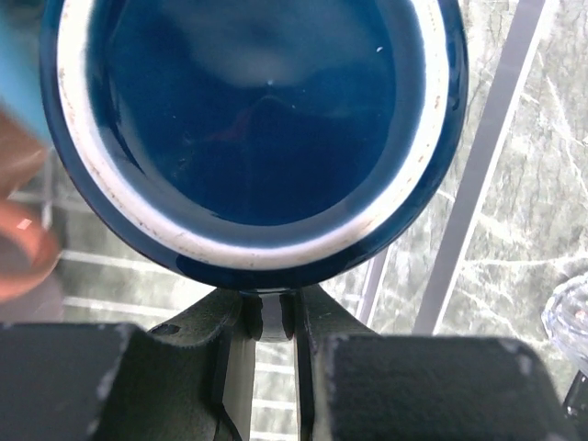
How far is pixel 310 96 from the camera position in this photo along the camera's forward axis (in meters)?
0.064

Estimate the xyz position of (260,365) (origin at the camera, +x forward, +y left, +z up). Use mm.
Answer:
(266, 24, -105)

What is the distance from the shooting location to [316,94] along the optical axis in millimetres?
64

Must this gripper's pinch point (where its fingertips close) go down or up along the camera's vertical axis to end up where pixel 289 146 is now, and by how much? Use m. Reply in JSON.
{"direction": "up", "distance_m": 0.031}

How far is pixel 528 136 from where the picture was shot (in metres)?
0.232

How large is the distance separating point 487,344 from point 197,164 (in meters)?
0.052

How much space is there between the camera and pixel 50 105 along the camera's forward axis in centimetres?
5.9

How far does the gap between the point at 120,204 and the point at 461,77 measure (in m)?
0.062

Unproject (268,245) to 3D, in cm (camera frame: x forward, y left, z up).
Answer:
(6.3, 0.4, -0.4)

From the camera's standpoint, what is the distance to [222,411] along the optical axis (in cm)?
6.5

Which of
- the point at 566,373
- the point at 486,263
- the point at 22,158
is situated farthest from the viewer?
the point at 566,373

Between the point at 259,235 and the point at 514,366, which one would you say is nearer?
the point at 514,366

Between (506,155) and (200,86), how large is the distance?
0.233m

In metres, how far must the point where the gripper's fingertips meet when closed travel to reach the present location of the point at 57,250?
0.093

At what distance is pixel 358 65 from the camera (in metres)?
0.062

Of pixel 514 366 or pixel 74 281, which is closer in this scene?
pixel 514 366

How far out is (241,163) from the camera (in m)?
0.065

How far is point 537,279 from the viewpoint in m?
0.267

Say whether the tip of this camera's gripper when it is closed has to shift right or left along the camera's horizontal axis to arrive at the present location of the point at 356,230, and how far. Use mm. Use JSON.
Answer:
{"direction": "right", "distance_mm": 17}

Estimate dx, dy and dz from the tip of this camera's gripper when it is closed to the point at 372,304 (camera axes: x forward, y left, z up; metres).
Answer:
(0.110, -0.063, -0.041)

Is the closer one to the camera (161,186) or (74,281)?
(161,186)

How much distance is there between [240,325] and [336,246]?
0.108 ft

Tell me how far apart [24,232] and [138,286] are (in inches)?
4.22

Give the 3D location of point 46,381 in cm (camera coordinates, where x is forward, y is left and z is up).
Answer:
(3.1, 2.1, -1.4)

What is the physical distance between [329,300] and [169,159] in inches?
2.19

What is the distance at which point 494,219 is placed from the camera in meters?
0.248

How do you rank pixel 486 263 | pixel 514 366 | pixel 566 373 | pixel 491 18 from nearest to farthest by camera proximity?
pixel 514 366 < pixel 491 18 < pixel 486 263 < pixel 566 373
